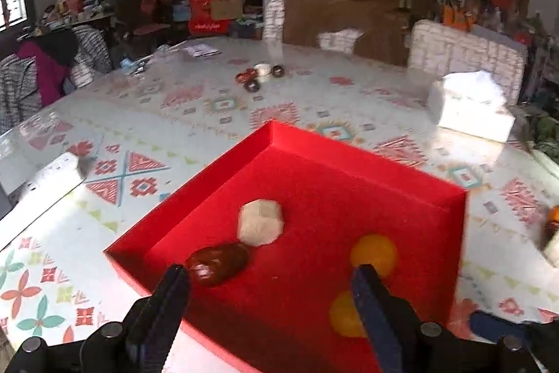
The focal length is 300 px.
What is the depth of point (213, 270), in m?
0.199
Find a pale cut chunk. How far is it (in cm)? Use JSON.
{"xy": [261, 222], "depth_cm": 22.9}
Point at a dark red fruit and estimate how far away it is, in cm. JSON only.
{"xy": [218, 264], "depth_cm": 20.2}
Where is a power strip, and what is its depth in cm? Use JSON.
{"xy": [16, 213], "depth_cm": 23.8}
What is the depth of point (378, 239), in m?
0.213
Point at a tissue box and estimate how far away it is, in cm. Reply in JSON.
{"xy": [470, 103], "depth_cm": 38.0}
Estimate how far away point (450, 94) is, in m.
0.388
